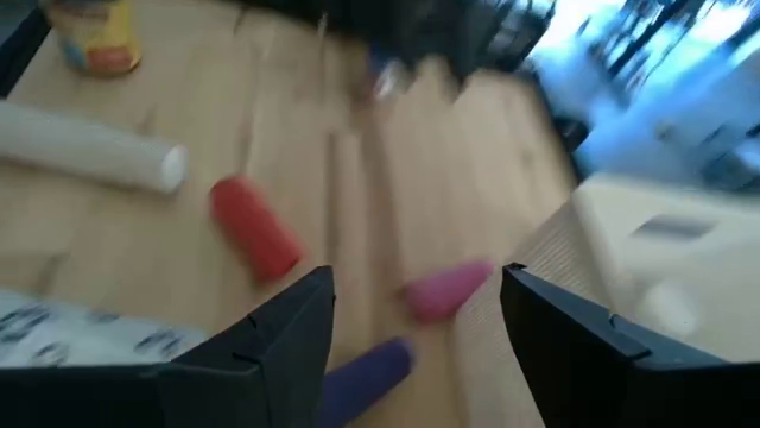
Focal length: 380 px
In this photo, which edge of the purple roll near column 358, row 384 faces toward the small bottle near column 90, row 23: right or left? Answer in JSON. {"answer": "left"}
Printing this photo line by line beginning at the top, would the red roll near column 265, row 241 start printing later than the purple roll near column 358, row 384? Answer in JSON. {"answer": "no"}
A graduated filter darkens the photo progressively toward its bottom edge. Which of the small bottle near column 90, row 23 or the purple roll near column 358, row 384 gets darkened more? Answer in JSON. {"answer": "the purple roll"}
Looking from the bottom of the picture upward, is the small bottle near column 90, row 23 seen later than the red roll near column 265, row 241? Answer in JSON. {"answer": "yes"}
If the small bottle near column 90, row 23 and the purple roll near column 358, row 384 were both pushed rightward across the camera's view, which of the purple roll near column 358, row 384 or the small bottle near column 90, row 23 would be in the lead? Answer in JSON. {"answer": "the purple roll"}
